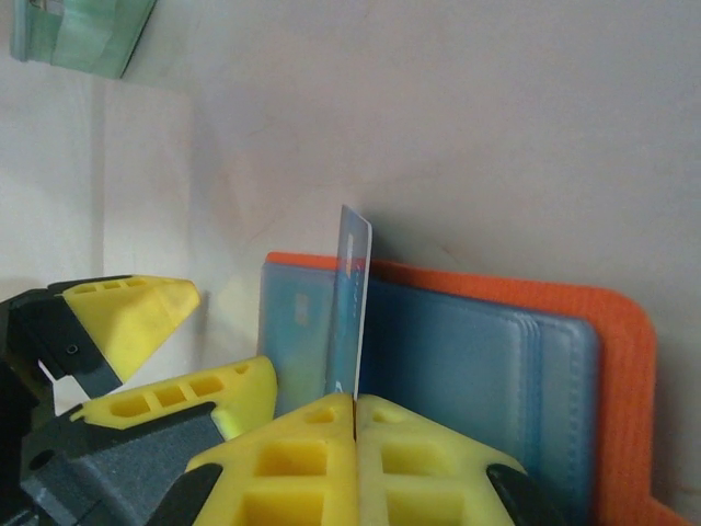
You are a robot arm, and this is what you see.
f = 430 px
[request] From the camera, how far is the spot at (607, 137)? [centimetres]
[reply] 7.7
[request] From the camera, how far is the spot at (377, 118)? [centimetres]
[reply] 12.7
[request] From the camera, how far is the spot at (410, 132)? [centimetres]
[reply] 11.6
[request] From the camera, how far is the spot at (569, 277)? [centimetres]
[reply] 8.3
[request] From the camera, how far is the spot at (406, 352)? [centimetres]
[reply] 10.8
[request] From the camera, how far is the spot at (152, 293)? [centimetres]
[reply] 22.6
